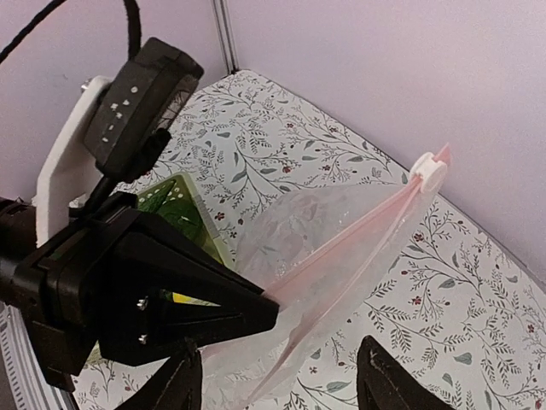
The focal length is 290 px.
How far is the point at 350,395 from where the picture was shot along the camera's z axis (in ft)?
1.016

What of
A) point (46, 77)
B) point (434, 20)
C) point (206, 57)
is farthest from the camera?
point (206, 57)

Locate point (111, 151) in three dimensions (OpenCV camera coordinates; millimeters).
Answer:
(-57, -18, 90)

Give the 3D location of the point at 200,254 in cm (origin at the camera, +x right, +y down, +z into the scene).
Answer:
(-3.4, 2.4, 13.1)

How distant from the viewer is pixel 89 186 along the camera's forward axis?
0.369 feet

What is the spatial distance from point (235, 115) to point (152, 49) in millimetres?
589

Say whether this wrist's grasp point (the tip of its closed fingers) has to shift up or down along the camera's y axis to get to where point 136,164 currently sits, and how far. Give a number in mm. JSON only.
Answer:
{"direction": "up", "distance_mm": 67}

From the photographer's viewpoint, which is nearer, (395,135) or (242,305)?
(242,305)

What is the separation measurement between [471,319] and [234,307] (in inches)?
15.72

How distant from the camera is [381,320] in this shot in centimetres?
36.3

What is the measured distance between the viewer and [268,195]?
1.664ft

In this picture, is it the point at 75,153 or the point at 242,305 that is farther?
the point at 242,305

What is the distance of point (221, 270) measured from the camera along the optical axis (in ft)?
0.429

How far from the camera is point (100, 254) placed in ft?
0.301

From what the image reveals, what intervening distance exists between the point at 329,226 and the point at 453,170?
243 mm

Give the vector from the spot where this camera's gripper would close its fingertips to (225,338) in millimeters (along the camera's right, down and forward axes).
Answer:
(-25, 13, 35)

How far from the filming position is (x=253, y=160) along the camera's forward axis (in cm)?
56.1

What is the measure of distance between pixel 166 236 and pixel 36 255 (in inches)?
2.39

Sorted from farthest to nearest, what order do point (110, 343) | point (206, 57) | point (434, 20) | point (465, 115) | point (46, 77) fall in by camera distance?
point (206, 57) > point (46, 77) > point (465, 115) > point (434, 20) > point (110, 343)

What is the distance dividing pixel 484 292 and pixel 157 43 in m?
0.500

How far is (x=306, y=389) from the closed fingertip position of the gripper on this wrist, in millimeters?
298

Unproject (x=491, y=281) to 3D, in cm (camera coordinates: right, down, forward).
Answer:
(35.1, 12.6, 36.7)

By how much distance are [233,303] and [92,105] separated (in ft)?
0.325

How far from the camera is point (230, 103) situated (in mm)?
682

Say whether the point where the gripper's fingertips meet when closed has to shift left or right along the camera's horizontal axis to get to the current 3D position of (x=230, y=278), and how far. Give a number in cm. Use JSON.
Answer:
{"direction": "left", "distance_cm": 2.1}

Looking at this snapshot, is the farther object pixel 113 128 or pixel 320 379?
pixel 320 379

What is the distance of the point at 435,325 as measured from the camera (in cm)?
34.7
